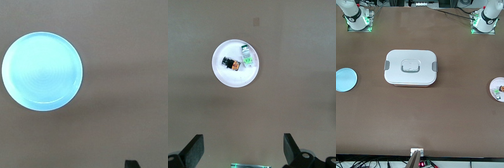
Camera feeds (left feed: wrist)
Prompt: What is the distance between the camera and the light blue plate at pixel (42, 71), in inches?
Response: Approx. 22.7 inches.

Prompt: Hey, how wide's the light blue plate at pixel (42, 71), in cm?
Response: Approx. 18.7 centimetres.

